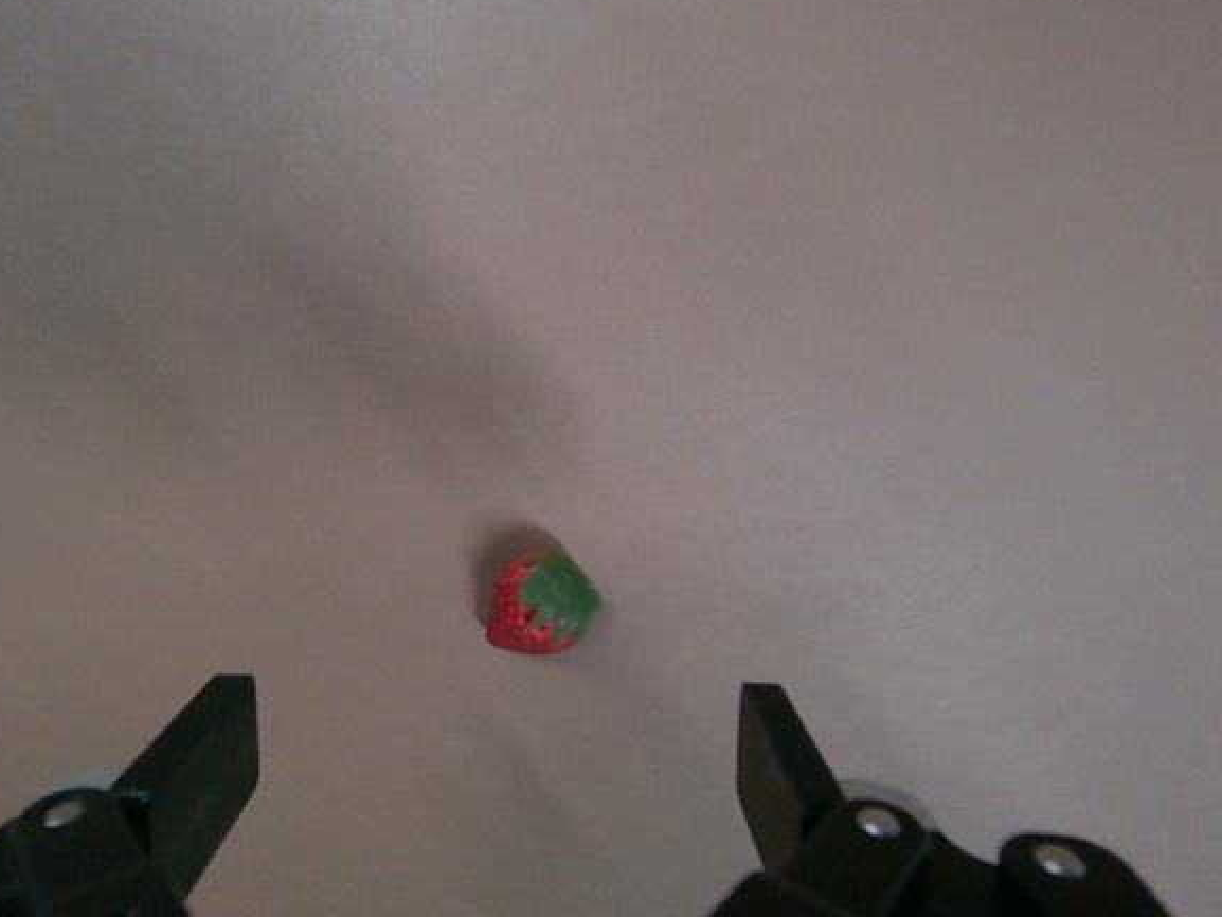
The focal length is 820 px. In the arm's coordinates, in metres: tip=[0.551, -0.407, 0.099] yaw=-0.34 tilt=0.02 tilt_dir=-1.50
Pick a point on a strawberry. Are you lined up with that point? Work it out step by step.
Strawberry: at (547, 604)
Going straight down, the gripper lands at: (515, 588)
Error right in the picture ≈ 0.010 m
Error up in the picture ≈ -0.005 m
Picture right, in the arm's axes = (cos(yaw), sin(yaw)) = (cos(-0.34), sin(-0.34)) = (0.943, -0.333)
Picture up, in the arm's axes = (-sin(yaw), cos(yaw)) = (0.333, 0.943)
Move = error right · picture right + error up · picture up = 0.010 · (0.943, -0.333) + (-0.005) · (0.333, 0.943) = (0.008, -0.008) m
Target = tip + move = (0.551, -0.407) + (0.008, -0.008) = (0.559, -0.415) m
Distance to move = √(0.008² + (-0.008)²) = 0.011 m
Lined up (within 0.02 m)? 0.011 < 0.02, so yes
